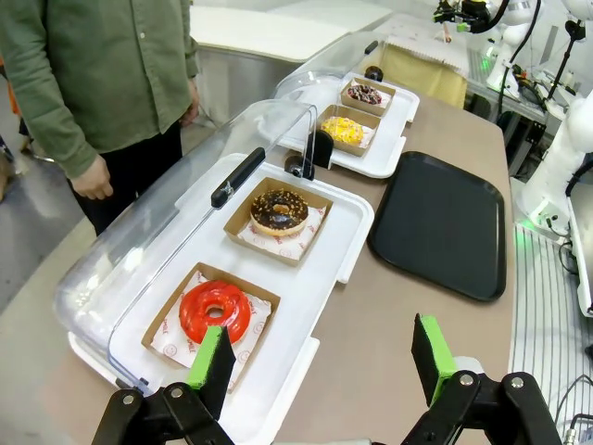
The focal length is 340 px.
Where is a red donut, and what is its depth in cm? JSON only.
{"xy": [217, 294], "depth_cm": 41.5}
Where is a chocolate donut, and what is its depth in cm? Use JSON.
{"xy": [279, 210], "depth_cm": 54.1}
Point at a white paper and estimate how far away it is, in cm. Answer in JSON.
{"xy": [171, 342], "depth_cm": 40.0}
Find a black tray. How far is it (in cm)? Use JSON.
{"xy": [437, 229], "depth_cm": 58.9}
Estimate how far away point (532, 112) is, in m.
1.356
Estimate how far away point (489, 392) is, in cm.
8.6
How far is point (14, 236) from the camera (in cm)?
142.2
